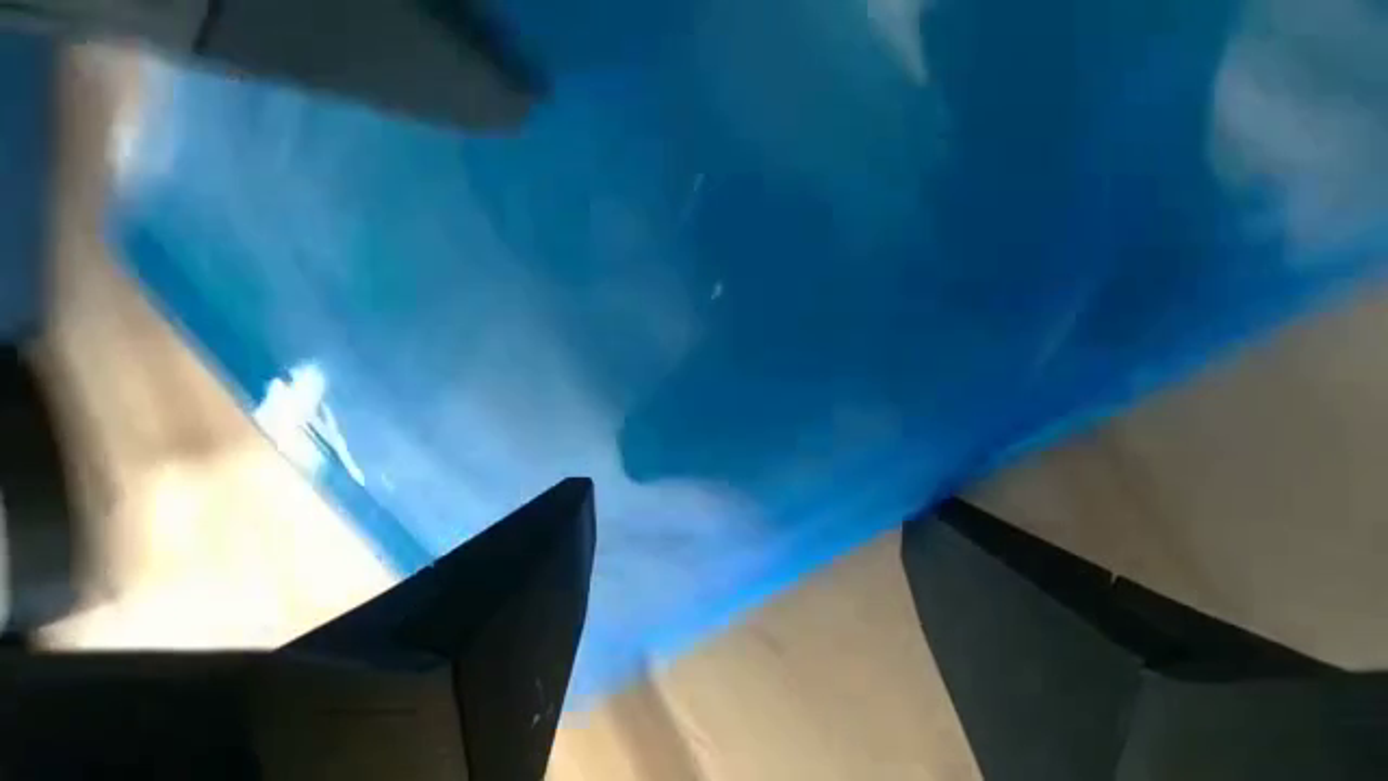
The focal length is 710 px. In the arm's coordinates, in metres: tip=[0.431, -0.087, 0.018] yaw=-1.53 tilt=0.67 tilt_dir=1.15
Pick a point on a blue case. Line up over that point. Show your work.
Blue case: pixel (738, 326)
Spot straight below the gripper: (792, 509)
Offset right in the image ≈ -0.008 m
Offset up in the image ≈ 0.030 m
Image right, in the arm's axes = (cos(yaw), sin(yaw)) = (cos(-1.53), sin(-1.53)) = (0.041, -0.999)
Image up, in the arm's axes = (-sin(yaw), cos(yaw)) = (0.999, 0.041)
Move = offset right · image right + offset up · image up = -0.008 · (0.041, -0.999) + 0.030 · (0.999, 0.041) = (0.030, 0.009) m
New position = tip + move = (0.431, -0.087) + (0.030, 0.009) = (0.461, -0.078) m
Distance to move = √(0.030² + 0.009²) = 0.031 m
Lined up already (within 0.02 m)? 0.031 ≥ 0.02, so no
